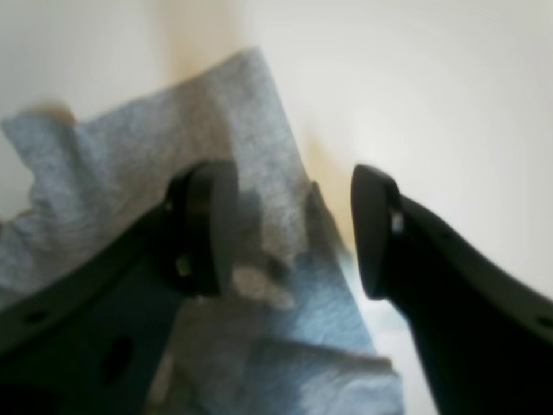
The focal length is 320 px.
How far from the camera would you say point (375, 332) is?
0.557ft

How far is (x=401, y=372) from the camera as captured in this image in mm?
169

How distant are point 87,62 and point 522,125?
0.791 feet

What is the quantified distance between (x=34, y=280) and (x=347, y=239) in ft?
0.55

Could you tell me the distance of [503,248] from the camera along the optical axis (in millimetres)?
169

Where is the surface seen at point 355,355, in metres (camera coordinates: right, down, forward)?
(0.043, 0.080, 0.169)

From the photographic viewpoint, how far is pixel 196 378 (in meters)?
0.17

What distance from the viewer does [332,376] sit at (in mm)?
169

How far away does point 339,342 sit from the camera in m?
0.17

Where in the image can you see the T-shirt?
(244, 173)

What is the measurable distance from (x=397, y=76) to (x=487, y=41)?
0.06 m

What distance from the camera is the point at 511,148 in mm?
169

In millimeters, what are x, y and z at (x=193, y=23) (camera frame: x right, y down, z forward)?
(-45, -100, 173)

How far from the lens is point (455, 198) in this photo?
0.556ft

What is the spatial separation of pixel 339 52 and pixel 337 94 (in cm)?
2.4
